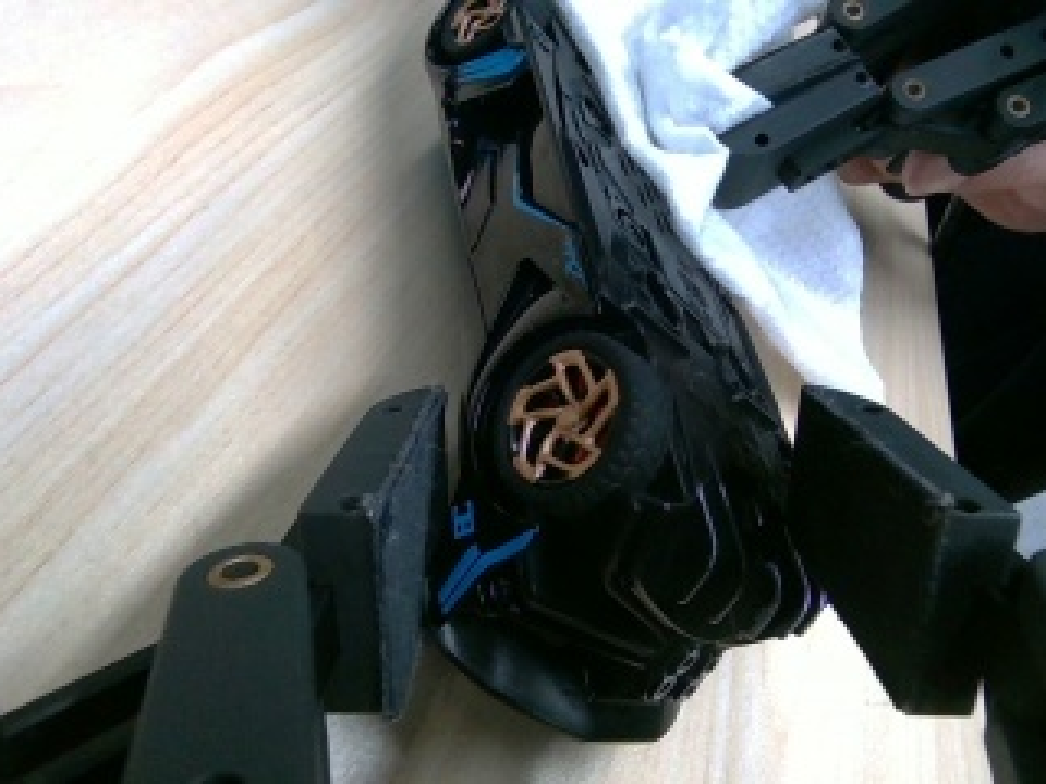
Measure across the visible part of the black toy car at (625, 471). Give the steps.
Actual size ≈ 8.6 cm
Endpoints: (622, 149), (629, 737)
Apparent size = √((629 − 622)² + (737 − 149)²) = 588 px
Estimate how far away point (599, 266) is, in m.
0.091
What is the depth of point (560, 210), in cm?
9.9
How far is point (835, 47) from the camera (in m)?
0.150
